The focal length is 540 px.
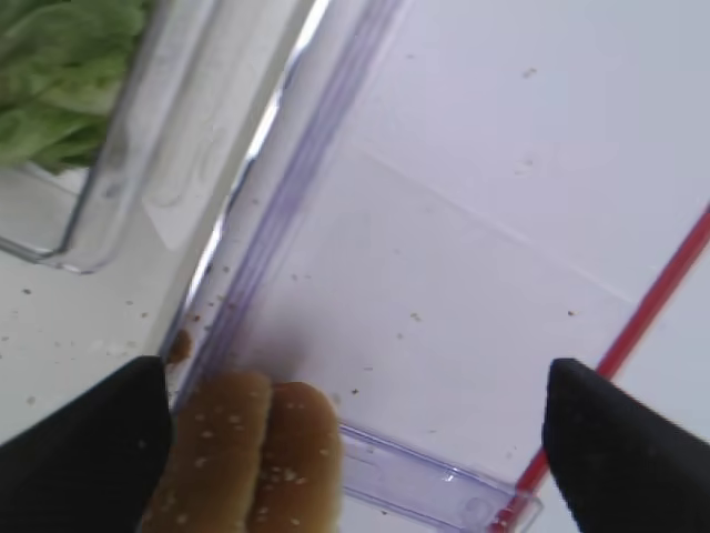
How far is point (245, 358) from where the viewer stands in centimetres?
23.9

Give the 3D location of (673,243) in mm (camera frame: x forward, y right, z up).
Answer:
(233, 135, 3)

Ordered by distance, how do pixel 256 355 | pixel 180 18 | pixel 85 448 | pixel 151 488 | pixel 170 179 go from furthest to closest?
1. pixel 256 355
2. pixel 170 179
3. pixel 180 18
4. pixel 151 488
5. pixel 85 448

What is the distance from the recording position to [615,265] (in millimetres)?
235

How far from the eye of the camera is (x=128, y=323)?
231 millimetres

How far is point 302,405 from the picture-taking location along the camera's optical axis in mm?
192

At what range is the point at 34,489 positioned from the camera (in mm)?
73

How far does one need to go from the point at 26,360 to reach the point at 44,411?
2.6 cm

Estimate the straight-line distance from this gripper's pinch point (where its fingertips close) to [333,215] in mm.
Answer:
113

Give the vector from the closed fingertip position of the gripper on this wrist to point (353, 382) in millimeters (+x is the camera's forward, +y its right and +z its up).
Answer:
(126, -2, -27)

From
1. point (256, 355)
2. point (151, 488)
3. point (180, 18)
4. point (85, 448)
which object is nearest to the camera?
point (85, 448)

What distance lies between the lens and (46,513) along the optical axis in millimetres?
76

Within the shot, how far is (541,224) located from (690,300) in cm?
7.9

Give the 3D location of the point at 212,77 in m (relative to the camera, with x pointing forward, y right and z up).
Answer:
(0.202, -0.054, 0.064)

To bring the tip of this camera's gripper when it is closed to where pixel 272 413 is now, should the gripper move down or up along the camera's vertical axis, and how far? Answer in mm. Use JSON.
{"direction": "down", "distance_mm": 24}

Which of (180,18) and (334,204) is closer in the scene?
(180,18)

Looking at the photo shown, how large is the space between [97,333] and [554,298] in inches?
7.76

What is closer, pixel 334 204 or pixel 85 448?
pixel 85 448

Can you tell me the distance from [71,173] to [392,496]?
204 millimetres

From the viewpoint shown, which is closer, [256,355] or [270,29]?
[270,29]

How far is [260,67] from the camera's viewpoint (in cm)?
20.1

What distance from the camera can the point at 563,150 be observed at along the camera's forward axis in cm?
21.8

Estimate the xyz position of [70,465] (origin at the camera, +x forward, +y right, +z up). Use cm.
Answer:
(8.2, -4.3, -3.2)

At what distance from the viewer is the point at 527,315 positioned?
240 mm

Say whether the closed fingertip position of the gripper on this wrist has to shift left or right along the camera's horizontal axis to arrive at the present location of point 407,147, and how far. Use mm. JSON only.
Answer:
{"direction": "right", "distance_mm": 20}

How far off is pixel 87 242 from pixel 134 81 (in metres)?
0.071

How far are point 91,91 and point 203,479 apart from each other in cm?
12.8
